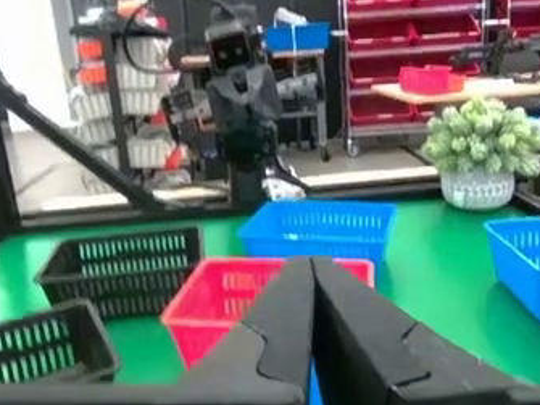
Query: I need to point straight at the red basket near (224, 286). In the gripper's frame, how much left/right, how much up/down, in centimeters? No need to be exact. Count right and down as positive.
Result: -4, 19
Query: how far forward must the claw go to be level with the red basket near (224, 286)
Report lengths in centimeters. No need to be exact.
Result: 31
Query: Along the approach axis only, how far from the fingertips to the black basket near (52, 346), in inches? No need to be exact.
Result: 10
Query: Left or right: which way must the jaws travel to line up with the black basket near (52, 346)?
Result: left
